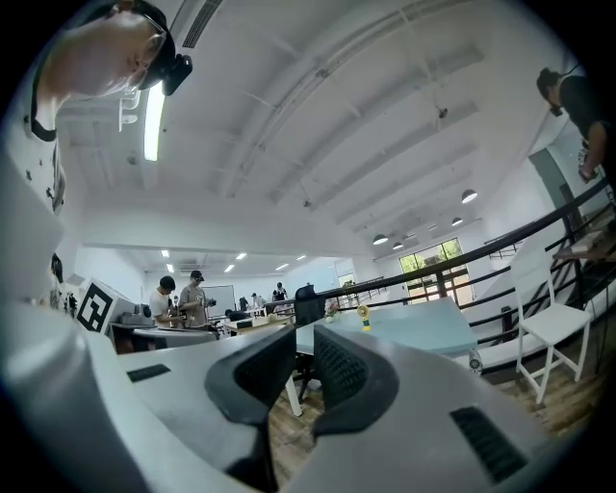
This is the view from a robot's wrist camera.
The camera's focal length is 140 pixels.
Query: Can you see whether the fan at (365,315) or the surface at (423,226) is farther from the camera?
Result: the surface at (423,226)
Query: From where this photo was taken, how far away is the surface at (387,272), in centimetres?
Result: ~586.0 centimetres
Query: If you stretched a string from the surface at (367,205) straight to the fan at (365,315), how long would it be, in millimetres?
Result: ~4633 millimetres
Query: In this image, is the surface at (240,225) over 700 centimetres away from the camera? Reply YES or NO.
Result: NO
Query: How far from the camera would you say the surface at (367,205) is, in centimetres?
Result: ~467.0 centimetres
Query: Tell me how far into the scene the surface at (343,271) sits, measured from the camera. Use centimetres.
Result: ~539.3 centimetres
